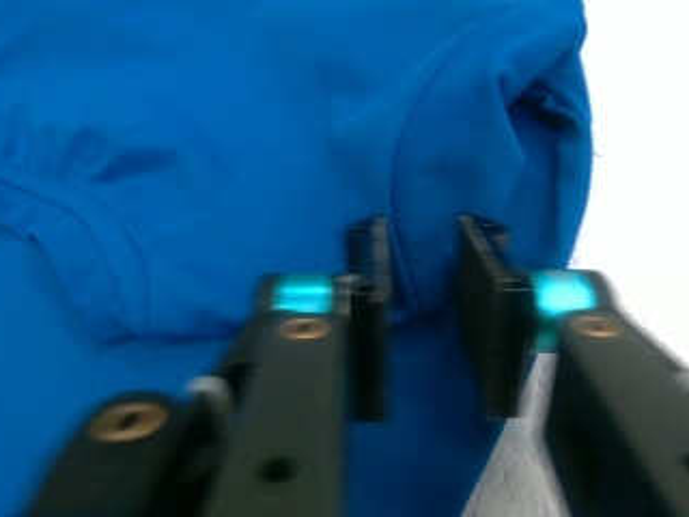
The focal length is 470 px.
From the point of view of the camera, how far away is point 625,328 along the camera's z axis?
0.218 feet

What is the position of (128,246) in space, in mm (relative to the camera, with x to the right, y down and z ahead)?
(-60, -3, 133)

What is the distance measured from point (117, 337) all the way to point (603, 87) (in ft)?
0.505

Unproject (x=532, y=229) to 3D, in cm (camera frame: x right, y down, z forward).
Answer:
(4.3, -0.7, 10.4)

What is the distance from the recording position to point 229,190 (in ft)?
0.449

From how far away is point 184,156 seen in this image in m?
0.153

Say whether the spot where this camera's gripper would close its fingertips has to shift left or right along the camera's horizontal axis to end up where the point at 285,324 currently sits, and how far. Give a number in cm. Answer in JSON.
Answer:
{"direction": "left", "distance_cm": 2.5}

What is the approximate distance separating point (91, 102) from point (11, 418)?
0.116m

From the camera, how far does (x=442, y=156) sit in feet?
0.369

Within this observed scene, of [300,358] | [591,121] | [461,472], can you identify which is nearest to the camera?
[300,358]

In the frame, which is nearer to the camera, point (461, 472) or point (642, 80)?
point (461, 472)

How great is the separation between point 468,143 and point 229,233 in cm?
6.6

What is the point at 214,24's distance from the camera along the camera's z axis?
18.4 cm

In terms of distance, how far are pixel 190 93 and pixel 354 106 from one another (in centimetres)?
6.6

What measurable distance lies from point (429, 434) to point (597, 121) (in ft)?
0.309

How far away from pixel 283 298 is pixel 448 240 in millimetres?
44

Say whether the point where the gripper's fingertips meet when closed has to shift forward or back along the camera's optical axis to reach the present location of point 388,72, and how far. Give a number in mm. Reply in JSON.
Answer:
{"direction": "forward", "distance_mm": 26}

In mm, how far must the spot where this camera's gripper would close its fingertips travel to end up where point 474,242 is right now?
26

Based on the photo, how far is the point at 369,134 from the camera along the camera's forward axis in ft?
0.398

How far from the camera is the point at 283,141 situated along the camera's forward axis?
0.141 m

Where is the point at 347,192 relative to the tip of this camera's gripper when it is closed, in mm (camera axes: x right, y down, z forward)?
(-15, -23, 9)

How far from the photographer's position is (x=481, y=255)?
0.085 meters

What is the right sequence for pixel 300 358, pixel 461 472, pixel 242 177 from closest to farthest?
1. pixel 300 358
2. pixel 461 472
3. pixel 242 177

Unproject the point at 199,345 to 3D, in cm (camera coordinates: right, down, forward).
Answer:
(-3.5, 2.1, 11.7)

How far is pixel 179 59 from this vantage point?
0.581ft

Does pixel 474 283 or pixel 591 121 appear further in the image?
pixel 591 121

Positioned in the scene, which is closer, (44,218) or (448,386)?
(448,386)
